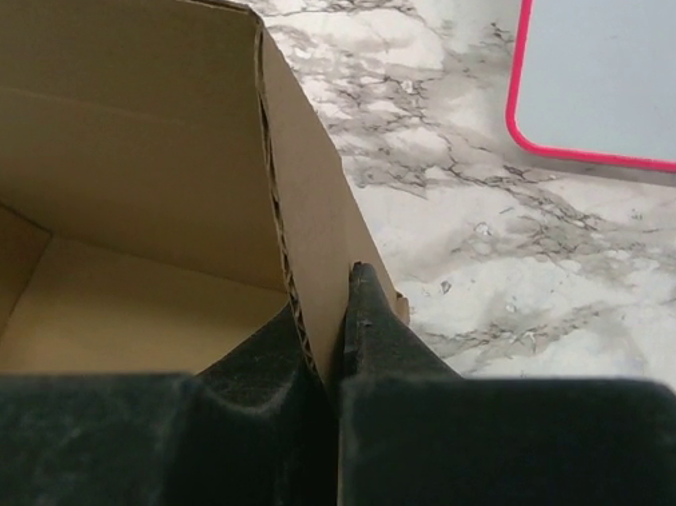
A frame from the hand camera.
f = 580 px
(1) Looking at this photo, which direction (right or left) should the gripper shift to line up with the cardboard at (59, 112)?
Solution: Left
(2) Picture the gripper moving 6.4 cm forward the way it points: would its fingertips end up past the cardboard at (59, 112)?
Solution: Yes
